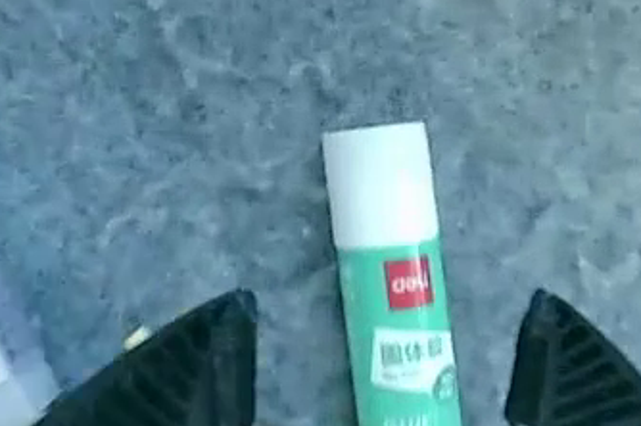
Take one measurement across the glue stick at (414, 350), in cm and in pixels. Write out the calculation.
Physical span ≈ 1.9 cm
Opposite edges: (350, 358), (451, 346)
Span in the image = √((451 - 350)² + (358 - 346)²) = 102 px
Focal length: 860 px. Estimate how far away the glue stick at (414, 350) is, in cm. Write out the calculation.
Distance from the camera = focal length · physical span / span in the image = 860 · 1.9 / 102 = 16.0 cm
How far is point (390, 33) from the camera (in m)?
0.175
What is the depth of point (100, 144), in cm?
17.5
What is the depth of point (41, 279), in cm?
17.5
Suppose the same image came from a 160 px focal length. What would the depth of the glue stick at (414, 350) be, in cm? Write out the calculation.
Distance from the camera = focal length · physical span / span in the image = 160 · 1.9 / 102 = 3.0 cm
